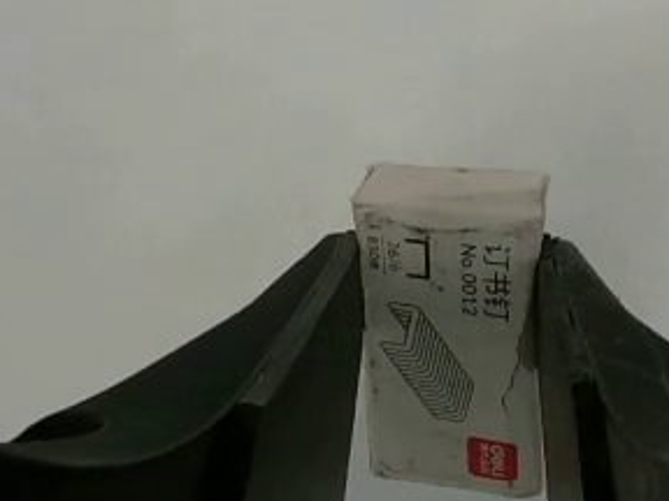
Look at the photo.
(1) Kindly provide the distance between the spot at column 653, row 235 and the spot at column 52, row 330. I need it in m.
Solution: Just about 0.187m.
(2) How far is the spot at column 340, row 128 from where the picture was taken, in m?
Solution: That's 0.263m.
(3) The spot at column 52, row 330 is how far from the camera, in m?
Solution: Roughly 0.305m from the viewpoint.
